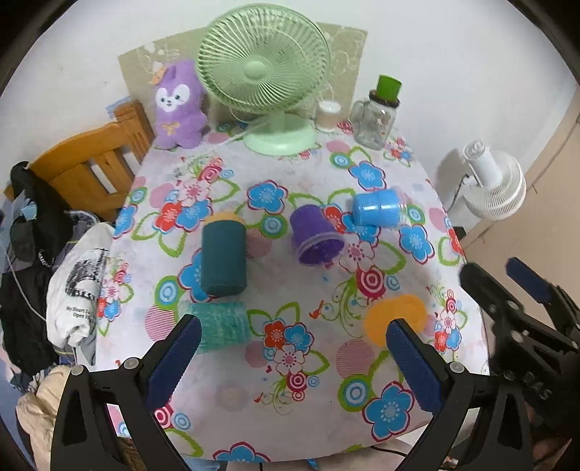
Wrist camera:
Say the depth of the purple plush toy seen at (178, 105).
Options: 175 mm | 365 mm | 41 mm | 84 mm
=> 365 mm
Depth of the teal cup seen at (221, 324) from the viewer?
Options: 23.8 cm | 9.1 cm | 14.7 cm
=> 23.8 cm
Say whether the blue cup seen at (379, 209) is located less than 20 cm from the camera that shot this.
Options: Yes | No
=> No
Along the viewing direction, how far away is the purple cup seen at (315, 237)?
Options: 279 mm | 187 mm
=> 279 mm
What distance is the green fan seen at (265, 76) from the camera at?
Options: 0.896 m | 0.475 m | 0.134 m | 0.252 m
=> 0.252 m
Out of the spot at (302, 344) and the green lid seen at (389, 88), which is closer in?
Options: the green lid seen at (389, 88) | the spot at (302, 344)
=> the spot at (302, 344)
